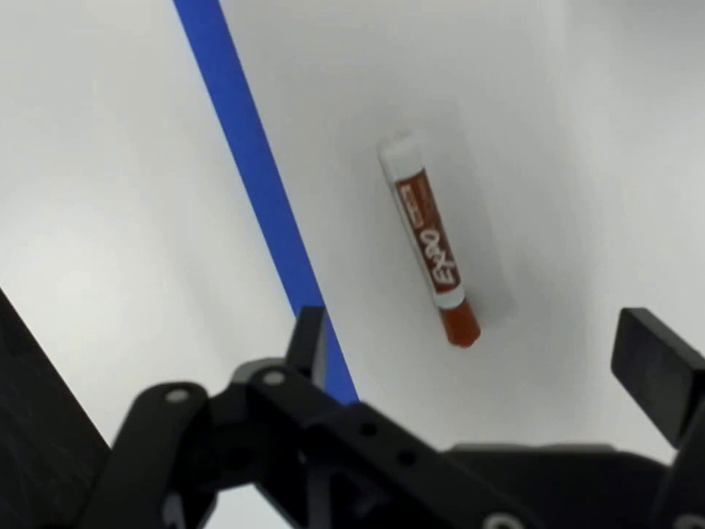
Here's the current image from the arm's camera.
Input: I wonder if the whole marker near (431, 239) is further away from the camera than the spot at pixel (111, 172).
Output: No.
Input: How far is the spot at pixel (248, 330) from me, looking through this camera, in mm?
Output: Approximately 361mm.
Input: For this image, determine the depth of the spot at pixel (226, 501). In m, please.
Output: Approximately 0.46m.
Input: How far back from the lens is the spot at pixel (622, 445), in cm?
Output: Approximately 31cm.
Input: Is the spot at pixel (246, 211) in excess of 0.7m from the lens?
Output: No.
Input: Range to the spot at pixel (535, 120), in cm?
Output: Approximately 24cm.
